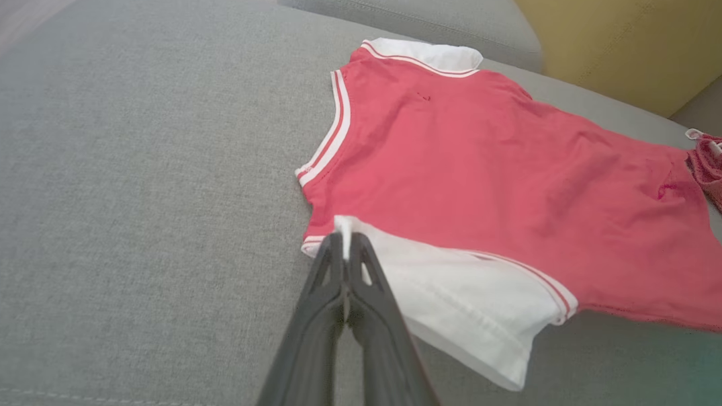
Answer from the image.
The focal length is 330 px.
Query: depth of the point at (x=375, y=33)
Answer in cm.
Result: 45.5 cm
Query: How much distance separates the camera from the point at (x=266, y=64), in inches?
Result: 13.0 in
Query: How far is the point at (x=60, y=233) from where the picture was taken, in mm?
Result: 190 mm
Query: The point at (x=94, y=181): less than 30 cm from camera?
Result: yes
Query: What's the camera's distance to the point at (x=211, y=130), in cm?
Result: 26.1 cm
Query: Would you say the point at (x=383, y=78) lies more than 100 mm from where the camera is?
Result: yes
